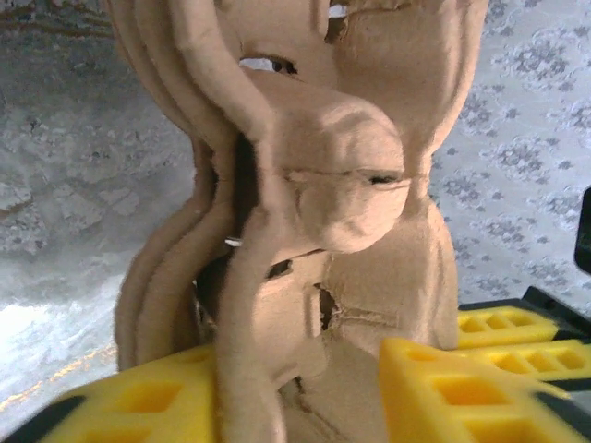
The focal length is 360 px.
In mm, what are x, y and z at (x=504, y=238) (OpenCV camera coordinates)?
(294, 24, 517)

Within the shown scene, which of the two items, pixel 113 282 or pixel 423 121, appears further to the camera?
pixel 113 282

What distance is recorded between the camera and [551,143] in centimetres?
41.2

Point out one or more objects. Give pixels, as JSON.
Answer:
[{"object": "carriers", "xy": [341, 185]}]

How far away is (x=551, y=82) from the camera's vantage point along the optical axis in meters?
0.38

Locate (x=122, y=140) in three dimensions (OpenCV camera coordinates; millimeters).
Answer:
(-72, -33, 147)

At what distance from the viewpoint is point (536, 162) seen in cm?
43.4

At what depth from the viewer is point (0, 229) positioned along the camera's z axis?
121 mm

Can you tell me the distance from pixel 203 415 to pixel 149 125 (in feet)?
0.42

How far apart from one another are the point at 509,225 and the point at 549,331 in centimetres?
40.6

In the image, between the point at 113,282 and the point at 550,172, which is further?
the point at 550,172

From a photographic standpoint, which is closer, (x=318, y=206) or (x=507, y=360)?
(x=318, y=206)

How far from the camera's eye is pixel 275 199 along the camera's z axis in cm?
7.4

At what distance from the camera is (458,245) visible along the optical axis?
22.57 inches

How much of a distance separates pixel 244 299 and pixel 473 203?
52.1 cm

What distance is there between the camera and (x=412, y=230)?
0.11 meters

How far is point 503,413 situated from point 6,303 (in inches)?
6.10

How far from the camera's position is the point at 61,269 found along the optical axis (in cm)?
14.0
